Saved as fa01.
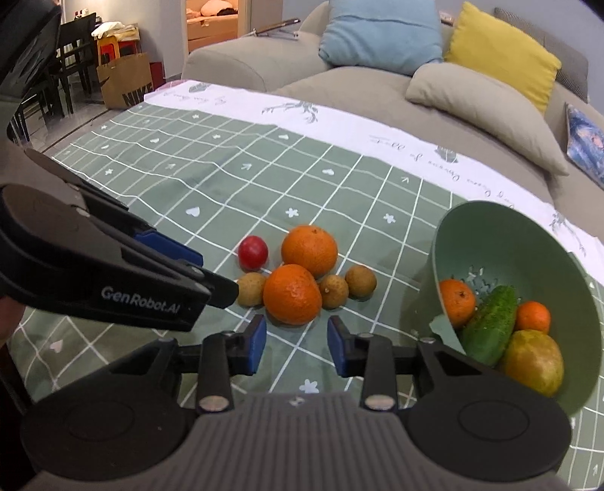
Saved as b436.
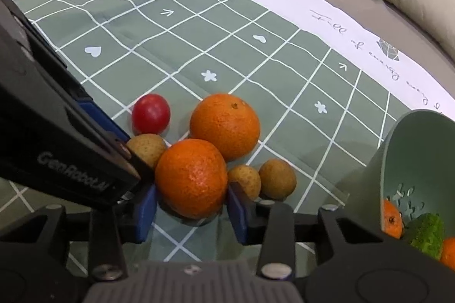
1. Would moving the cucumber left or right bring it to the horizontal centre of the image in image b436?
Left
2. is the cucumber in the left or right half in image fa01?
Right
